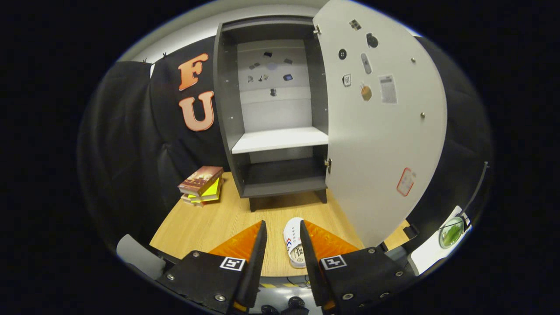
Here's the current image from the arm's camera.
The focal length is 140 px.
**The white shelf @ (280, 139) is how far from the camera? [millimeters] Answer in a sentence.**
The z-distance from the camera to the white shelf @ (280, 139) is 511 mm.

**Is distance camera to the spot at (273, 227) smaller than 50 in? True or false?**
true

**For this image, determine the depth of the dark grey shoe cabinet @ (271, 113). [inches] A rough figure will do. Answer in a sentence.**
The dark grey shoe cabinet @ (271, 113) sits 26 in from the camera.

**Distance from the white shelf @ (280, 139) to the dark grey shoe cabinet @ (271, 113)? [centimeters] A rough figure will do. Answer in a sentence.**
A straight line from the dark grey shoe cabinet @ (271, 113) to the white shelf @ (280, 139) would be 23 cm long.

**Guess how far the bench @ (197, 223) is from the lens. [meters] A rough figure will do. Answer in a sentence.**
The camera sees the bench @ (197, 223) at a depth of 0.49 m.

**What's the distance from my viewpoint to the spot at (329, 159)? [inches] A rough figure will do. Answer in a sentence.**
In this image, the depth of the spot at (329, 159) is roughly 19 in.

